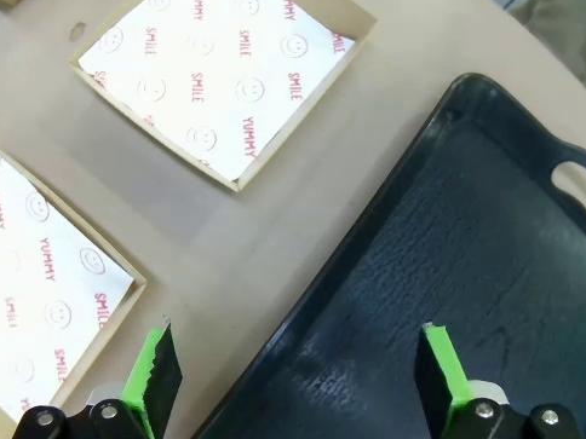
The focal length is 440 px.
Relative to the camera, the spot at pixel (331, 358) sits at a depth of 24.2 cm.
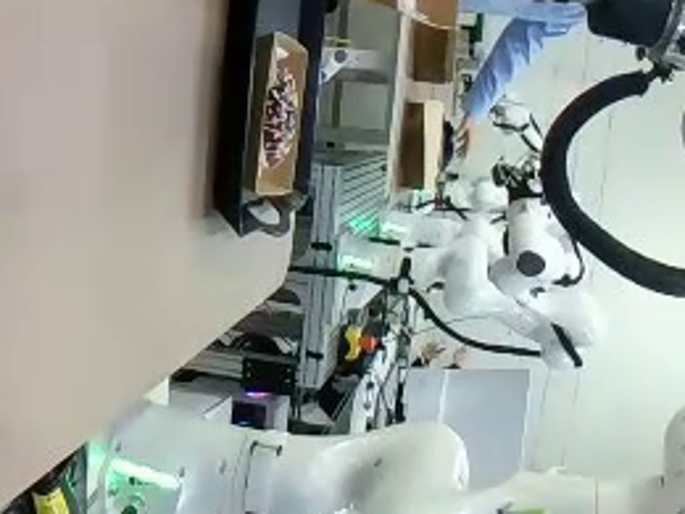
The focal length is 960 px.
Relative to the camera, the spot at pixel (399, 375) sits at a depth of 324.1 cm.
